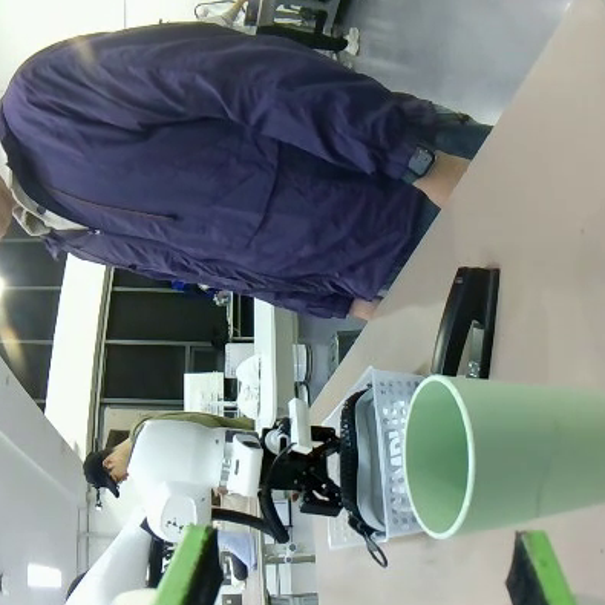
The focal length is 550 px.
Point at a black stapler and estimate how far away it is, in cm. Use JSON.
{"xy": [472, 304], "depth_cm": 51.4}
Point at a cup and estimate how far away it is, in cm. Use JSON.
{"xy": [500, 454], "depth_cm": 25.1}
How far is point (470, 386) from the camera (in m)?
0.270
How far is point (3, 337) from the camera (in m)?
4.693
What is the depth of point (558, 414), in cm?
27.0
